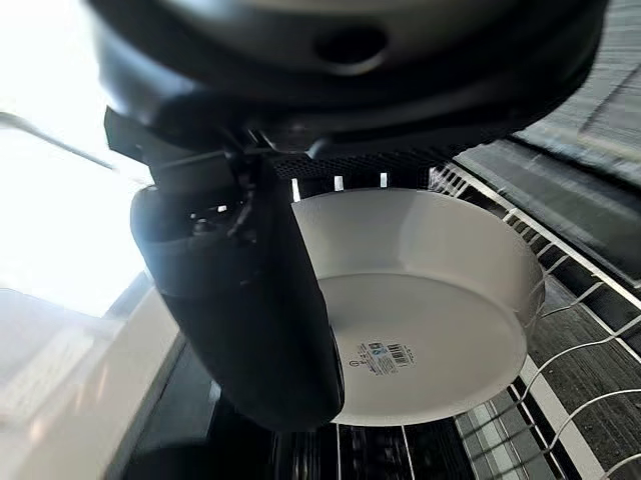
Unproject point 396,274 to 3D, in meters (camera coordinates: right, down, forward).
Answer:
(0.025, 0.008, 0.099)

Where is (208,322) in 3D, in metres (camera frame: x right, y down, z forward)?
(-0.023, 0.015, 0.063)

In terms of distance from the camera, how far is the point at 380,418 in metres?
0.202

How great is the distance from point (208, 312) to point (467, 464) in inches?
16.53

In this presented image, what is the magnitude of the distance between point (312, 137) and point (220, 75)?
17 millimetres

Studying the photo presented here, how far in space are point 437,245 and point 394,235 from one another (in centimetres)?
1.6

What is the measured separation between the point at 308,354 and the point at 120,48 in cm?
6.8

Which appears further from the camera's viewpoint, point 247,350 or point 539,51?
point 247,350

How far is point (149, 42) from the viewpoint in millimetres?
42

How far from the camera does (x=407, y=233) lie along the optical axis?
106 millimetres

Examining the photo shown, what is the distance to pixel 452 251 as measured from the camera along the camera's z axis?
4.25 inches

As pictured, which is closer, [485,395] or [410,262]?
[410,262]

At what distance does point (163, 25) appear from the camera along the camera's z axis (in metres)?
0.040

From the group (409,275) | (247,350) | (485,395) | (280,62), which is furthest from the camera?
(485,395)

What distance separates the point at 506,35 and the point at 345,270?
7.2cm

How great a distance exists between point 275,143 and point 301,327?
0.041 m

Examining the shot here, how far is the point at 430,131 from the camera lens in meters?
0.052

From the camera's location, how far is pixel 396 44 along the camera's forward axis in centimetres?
4.2

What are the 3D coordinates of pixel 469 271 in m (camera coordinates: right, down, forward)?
(0.053, 0.007, 0.108)

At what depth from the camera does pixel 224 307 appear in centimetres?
6.1

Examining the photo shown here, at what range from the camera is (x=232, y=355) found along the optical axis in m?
0.068

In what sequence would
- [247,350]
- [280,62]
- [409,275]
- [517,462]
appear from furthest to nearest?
[517,462], [409,275], [247,350], [280,62]

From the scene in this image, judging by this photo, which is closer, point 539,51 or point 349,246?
point 539,51
